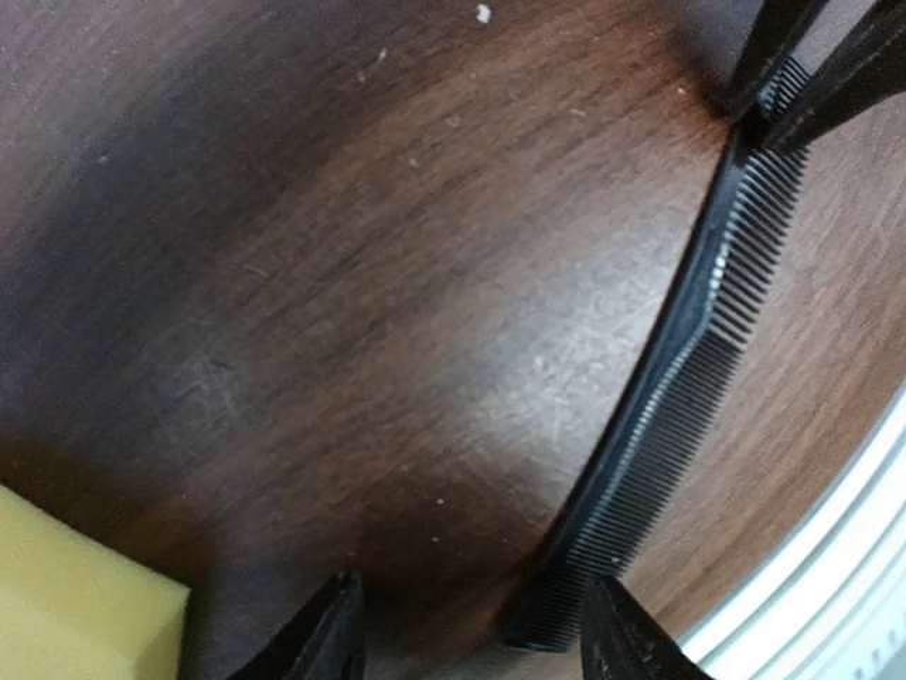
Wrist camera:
Q: To increase the gap between the black comb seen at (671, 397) and the yellow sponge block seen at (89, 615) by moving only the black comb, do I sweep it left or right in the image?
[A] right
[B] left
A: [A]
Q: Turned a quarter turn counterclockwise, would the black comb sit above the yellow sponge block seen at (89, 615) in the picture?
[A] no
[B] yes
A: [B]
Q: If the photo were read like a map with north at the top, which of the yellow sponge block seen at (89, 615) or the black comb would be further south?
[A] the black comb
[B] the yellow sponge block
A: [B]
Q: A graduated filter darkens the photo progressively toward its top edge. Which of the black comb or the yellow sponge block seen at (89, 615) gets darkened more?
[A] the yellow sponge block
[B] the black comb
A: [B]
